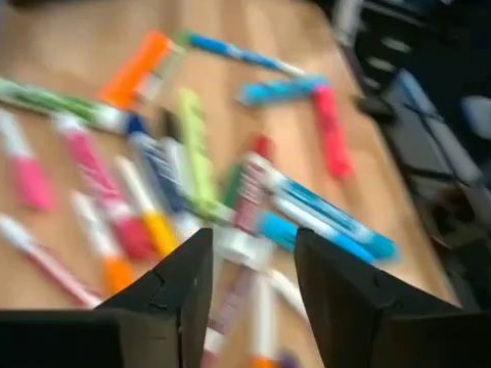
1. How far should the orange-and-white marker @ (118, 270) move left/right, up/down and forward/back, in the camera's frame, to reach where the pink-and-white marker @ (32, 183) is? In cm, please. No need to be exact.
6cm left, then 5cm up, then 1cm forward
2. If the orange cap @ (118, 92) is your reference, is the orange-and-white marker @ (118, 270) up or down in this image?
down
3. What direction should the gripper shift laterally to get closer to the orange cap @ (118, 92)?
left
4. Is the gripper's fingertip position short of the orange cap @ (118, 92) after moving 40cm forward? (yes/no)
no
